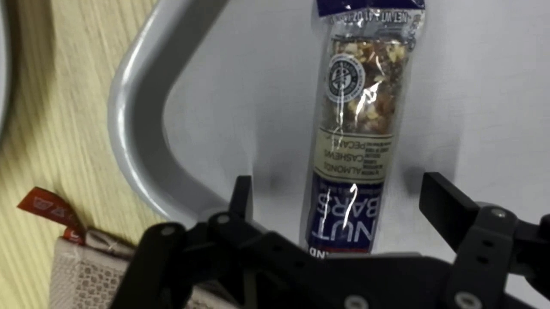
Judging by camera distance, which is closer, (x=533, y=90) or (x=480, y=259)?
(x=480, y=259)

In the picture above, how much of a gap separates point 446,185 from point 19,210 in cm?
22.6

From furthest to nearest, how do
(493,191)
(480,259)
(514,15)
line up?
1. (493,191)
2. (514,15)
3. (480,259)

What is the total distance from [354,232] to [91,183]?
144 mm

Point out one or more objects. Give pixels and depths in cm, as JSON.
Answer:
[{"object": "tray", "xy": [481, 81], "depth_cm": 15.1}, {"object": "bar", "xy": [355, 128], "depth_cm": 14.1}]

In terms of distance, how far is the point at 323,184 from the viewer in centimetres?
15.1

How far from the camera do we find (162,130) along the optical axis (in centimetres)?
16.0

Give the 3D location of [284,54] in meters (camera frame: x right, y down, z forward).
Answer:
(0.003, -0.046, 0.149)

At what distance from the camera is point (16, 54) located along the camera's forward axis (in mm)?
154

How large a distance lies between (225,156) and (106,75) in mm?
71

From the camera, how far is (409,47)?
0.137 m

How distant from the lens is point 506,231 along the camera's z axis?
0.100 meters

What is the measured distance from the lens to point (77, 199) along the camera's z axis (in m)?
0.176

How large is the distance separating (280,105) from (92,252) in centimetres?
13.3

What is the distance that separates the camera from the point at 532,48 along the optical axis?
0.480 ft

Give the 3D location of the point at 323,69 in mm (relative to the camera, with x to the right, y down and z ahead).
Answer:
(22, -39, 151)

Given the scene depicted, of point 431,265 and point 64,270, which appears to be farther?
point 64,270

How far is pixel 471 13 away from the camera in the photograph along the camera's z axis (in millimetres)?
142
